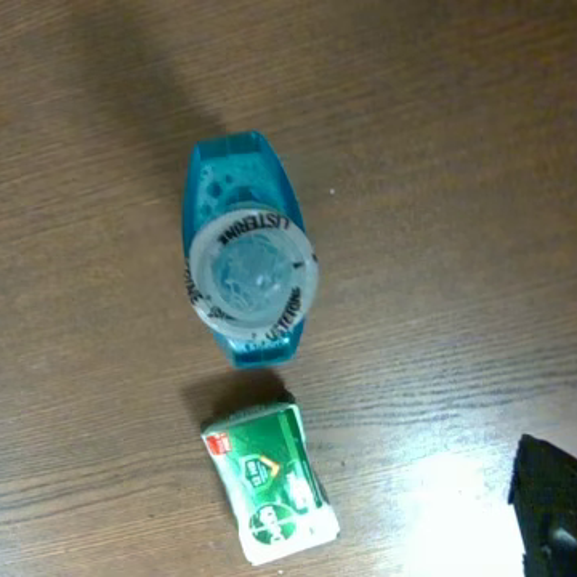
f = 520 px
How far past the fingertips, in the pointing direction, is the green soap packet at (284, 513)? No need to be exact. 0.14 m
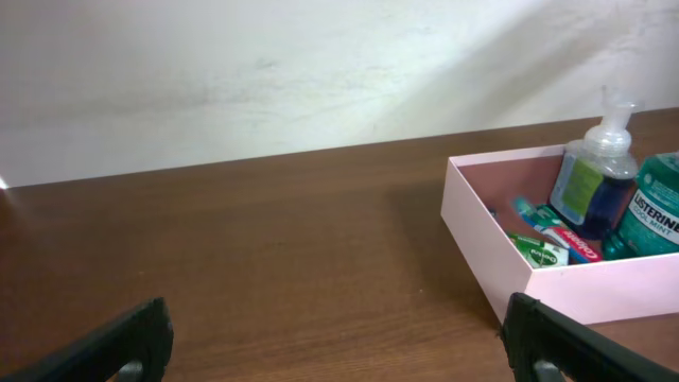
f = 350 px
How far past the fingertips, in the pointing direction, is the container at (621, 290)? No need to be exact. 0.16 m
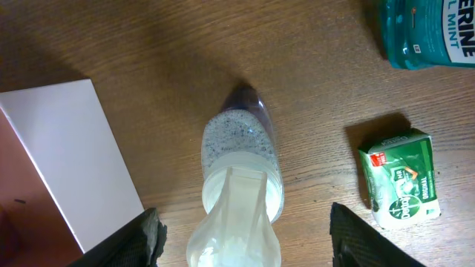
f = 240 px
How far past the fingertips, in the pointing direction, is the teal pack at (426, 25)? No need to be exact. 0.09 m
